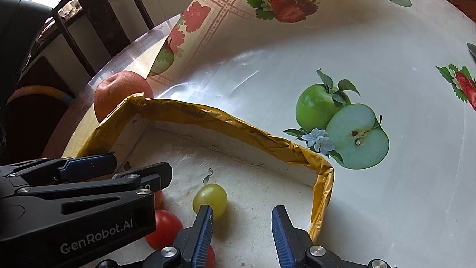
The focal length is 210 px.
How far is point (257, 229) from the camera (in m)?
0.14
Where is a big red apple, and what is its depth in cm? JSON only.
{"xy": [121, 93], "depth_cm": 17.7}
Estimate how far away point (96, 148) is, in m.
0.16
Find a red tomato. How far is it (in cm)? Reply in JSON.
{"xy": [163, 229], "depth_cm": 13.2}
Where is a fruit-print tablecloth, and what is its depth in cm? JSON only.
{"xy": [408, 74], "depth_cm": 15.6}
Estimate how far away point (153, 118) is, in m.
0.18
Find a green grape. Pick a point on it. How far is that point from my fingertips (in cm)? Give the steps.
Where the fingertips would meet: pixel (242, 215), depth ≈ 12.9 cm
Green grape: pixel (210, 199), depth ≈ 14.1 cm
Ahead = object depth - fingertip depth = 14.1 - 12.9 = 1.2 cm
Right of the fingertips ≈ -2.2 cm
Down from the fingertips ≈ -0.7 cm
Straight-line distance = √(ahead² + right² + down²) = √(1.2² + (-2.2)² + (-0.7)²) = 2.6 cm
